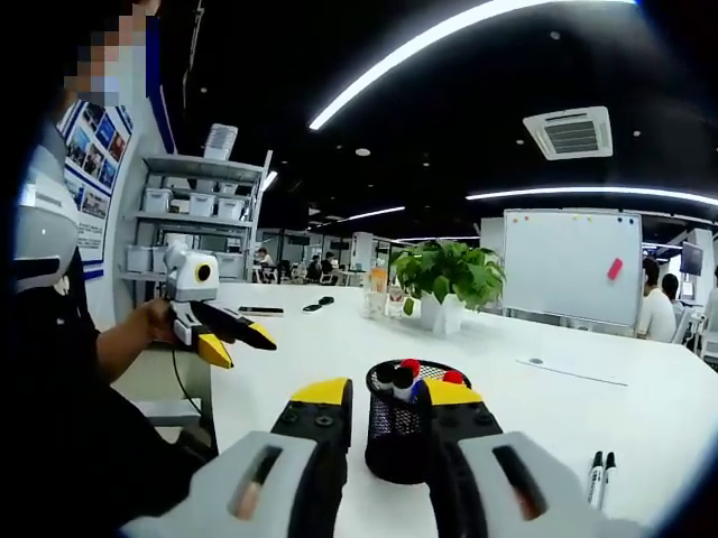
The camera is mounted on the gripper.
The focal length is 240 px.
**For this image, determine the depth of the whiteboard seen at (572, 266). Give it in mm.**
955

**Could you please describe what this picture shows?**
A gripper with yellow-tipped jaws is at a black mesh cup of markers on a white table in an office, with a potted plant, a whiteboard, shelves and several people beyond, and a second gripper held by a person at the left.

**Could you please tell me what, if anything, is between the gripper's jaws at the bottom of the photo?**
A black mesh pen holder

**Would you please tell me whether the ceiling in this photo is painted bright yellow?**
No, the ceiling is black.

**Find the distance between the spot at pixel (486, 286) and the camera. Give it in mm.**
696

**What is the Euclidean distance between the whiteboard seen at (572, 266) and the spot at pixel (312, 110) (mm)?**
3048

**More than 400 millimeters between the camera and the spot at pixel (451, 280)? Yes or no?**
Yes

